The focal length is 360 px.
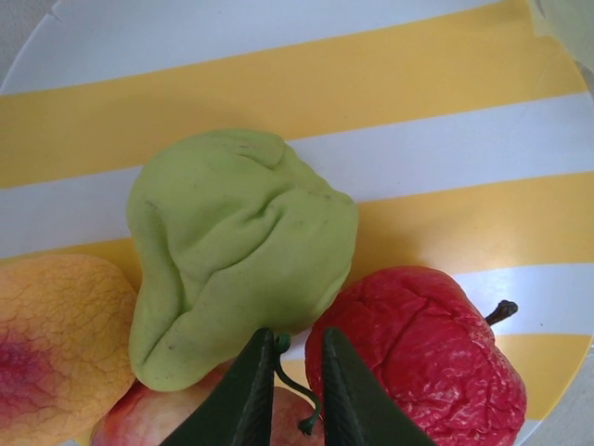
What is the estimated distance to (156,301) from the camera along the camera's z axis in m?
0.111

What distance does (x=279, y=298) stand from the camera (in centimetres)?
9.8

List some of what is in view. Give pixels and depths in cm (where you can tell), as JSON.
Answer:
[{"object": "red apple", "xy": [418, 354], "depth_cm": 9.5}, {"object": "thin green stem", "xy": [292, 383]}, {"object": "reddish fruit", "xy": [176, 423]}, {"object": "wrinkled green fruit", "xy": [233, 269], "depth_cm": 9.5}]

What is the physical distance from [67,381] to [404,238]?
0.126 metres

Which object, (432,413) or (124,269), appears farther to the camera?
(124,269)

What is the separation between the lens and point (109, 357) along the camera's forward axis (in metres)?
0.119

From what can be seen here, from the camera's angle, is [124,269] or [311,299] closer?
[311,299]

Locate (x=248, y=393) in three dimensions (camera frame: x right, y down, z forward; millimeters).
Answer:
(-8, 31, 65)

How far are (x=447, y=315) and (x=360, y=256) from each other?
53 millimetres

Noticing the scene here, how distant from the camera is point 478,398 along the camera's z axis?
92 mm

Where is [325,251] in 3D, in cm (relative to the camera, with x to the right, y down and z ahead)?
(0.9, 0.9, 10.1)

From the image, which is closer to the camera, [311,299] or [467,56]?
[311,299]

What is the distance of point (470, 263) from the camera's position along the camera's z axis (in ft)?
0.472

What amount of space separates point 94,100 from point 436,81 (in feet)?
0.433

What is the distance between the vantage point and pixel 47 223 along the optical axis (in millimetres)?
151

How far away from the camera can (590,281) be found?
0.138 metres

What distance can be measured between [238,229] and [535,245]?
117mm

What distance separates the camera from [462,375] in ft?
0.304
